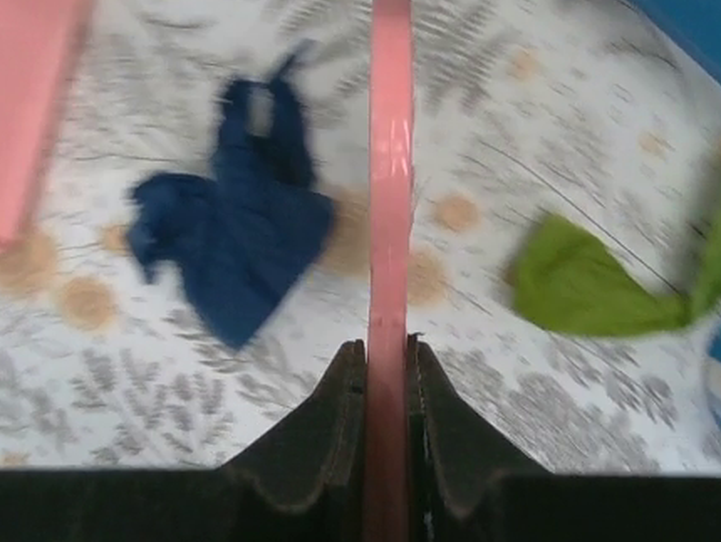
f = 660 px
### Range to point 259,245, in cm?
32.4 centimeters

### Need depth of point 248,49 from the camera. Use cm.
32.9 centimeters

### Tell me whether point 631,296 is closer to the camera than point 190,502.
nope

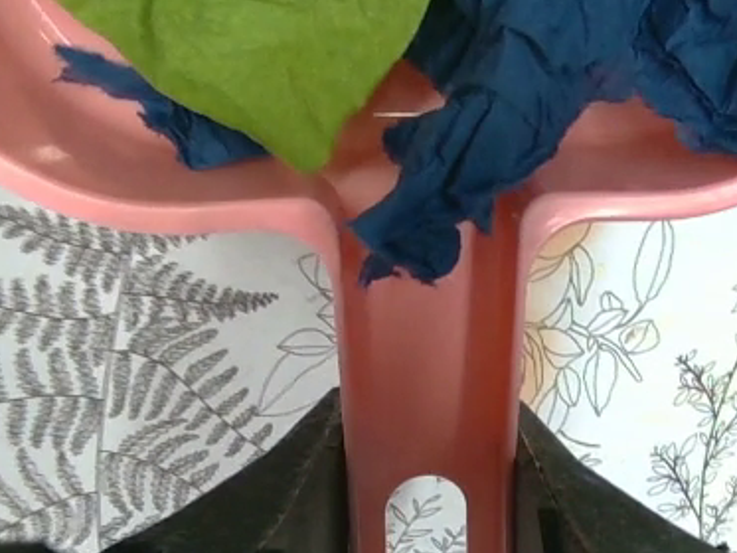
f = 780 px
### Range to point 301,311, in cm?
15.9 centimeters

### Need depth of point 658,255 from the camera. Use cm.
16.1 centimeters

### Tell me whether point 704,36 is closer to the camera than point 30,222.
yep

